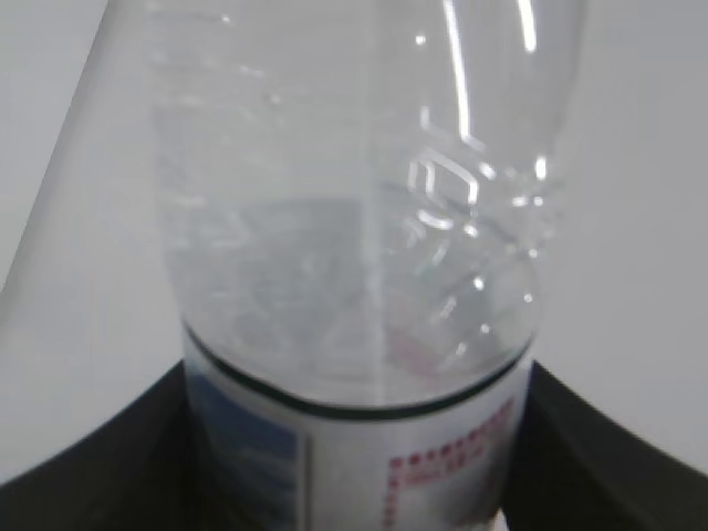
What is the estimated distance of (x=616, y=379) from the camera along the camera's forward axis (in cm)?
28.8

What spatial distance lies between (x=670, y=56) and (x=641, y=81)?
0.02 metres

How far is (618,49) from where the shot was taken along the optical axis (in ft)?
1.09

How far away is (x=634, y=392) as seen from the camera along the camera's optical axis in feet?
0.93

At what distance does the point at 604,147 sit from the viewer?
12.56 inches

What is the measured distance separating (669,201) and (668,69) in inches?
3.20

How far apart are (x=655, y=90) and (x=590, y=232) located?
92 mm

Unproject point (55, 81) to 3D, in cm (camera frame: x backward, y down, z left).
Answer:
(-39.0, -11.8, 21.4)

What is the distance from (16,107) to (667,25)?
1.410ft

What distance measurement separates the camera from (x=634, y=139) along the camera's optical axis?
1.032ft

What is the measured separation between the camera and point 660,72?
0.32 meters

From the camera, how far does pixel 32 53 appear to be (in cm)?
38.7

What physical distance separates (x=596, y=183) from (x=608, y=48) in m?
0.09

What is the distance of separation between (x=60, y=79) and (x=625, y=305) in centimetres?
39.9

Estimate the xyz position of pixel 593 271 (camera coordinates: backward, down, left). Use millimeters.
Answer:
(-306, 14, -133)

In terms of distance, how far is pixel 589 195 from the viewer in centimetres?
31.6

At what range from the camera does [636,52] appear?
32.7cm

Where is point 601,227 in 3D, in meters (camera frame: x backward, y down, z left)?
(-0.309, -0.011, -0.138)
